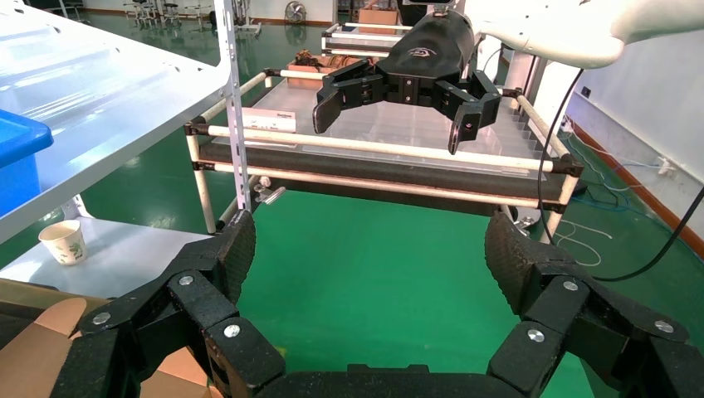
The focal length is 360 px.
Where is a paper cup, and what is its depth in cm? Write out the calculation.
Location: (62, 235)
Opposite edges: (57, 223), (67, 264)
Size in pixels = sqrt((67 - 57)^2 + (264 - 223)^2) = 42 px
Real size ≈ 9.4 cm
Depth = focal length * real size / size in pixels = 360 * 9.4 / 42 = 80.6 cm
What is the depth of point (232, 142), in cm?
65.1
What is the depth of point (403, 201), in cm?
99.7
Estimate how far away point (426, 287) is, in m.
0.614
